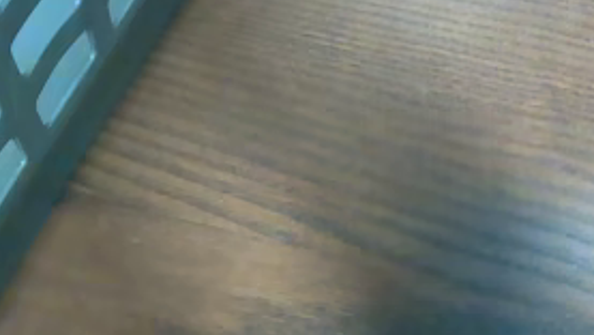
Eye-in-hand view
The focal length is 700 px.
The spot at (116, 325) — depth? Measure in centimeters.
It's 20.1 cm away.
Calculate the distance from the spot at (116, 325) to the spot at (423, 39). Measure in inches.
5.6 in
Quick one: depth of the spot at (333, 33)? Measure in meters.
Its depth is about 0.253 m.
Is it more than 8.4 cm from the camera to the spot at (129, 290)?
Yes.
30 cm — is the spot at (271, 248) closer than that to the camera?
Yes.
